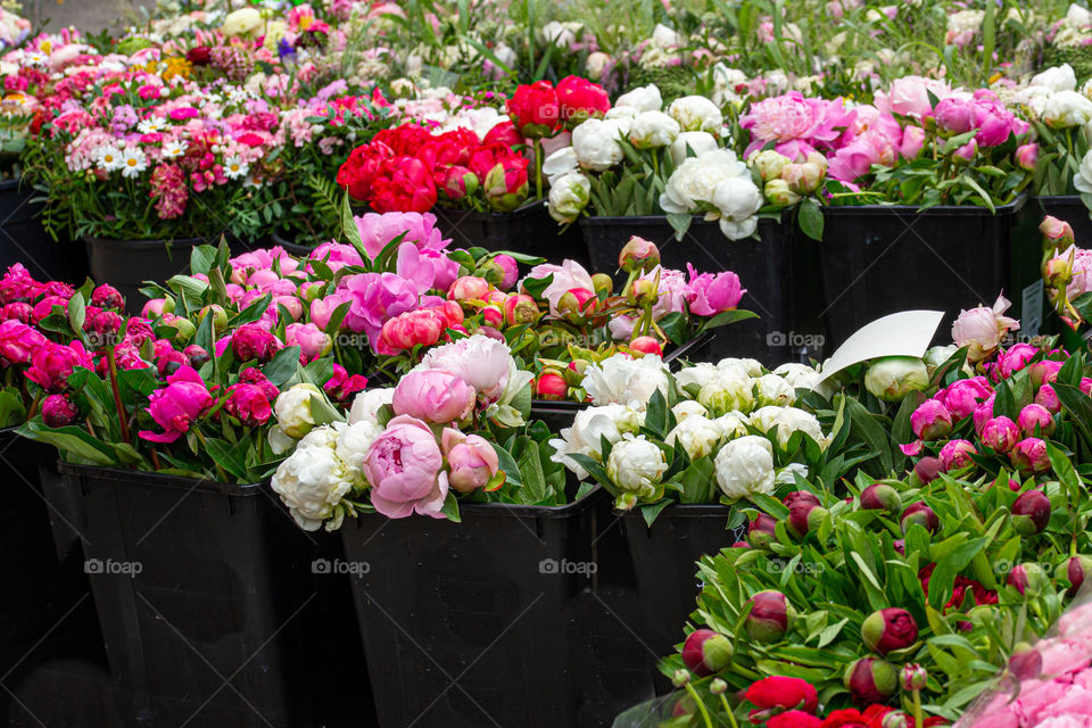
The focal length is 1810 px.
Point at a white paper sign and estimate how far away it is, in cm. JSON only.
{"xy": [886, 339], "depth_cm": 186.5}
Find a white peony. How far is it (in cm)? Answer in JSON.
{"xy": [313, 482], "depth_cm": 183.6}
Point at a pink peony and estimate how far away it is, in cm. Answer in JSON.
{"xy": [406, 470], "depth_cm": 179.1}
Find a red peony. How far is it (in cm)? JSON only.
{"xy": [784, 694], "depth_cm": 140.1}
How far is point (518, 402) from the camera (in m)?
1.993
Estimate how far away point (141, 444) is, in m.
2.027
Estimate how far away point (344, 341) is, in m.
2.210
